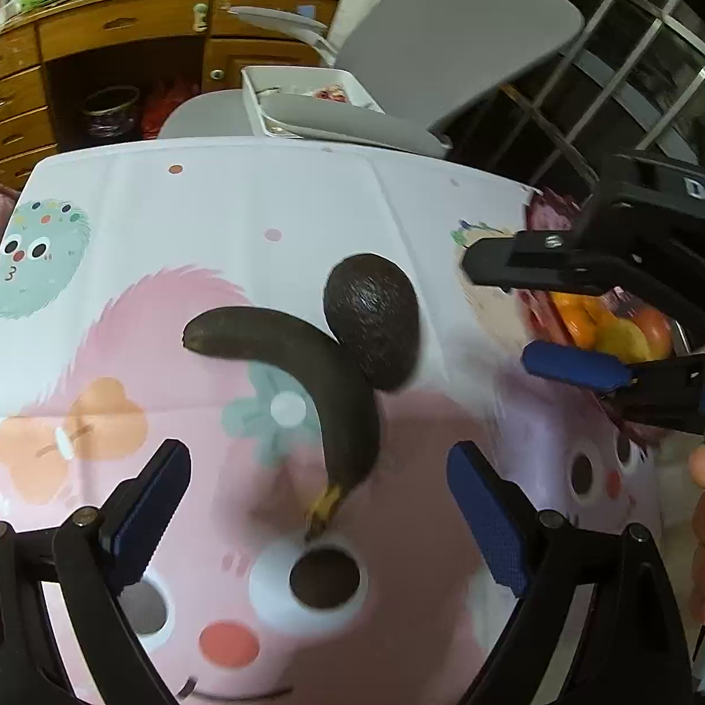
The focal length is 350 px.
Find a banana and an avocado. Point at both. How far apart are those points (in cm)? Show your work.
Banana: pixel (280, 340), depth ~ 18.6 cm
Avocado: pixel (368, 296), depth ~ 18.7 cm
Offset in the image plane ~ 5.3 cm
Depth offset = 18.7 - 18.6 = 0.1 cm
Total distance = sqrt(offset in the image plane**2 + depth offset**2) = sqrt(5.3**2 + 0.1**2) = 5.3 cm
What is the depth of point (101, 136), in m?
0.933
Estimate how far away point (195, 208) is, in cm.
24.7
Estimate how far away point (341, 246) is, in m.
0.263
